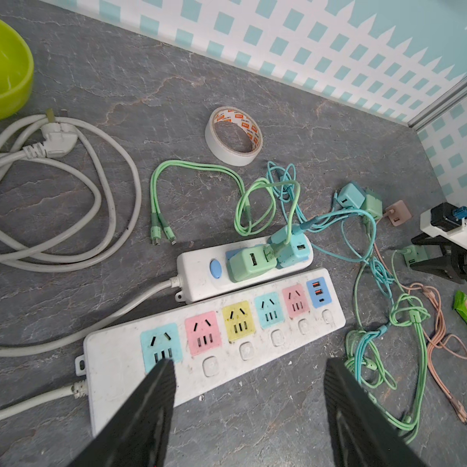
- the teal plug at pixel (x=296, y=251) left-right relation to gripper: right
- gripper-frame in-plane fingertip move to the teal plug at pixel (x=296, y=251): right by 5.8 centimetres; down by 7.1 centimetres
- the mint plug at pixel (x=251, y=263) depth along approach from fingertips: 16.0 centimetres
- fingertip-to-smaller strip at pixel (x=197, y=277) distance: 19.3 centimetres
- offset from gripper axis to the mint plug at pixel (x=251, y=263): right by 0.6 centimetres; down by 6.4 centimetres
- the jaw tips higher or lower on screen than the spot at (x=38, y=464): higher
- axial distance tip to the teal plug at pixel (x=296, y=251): 19.2 centimetres
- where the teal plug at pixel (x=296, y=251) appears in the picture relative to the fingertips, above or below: above
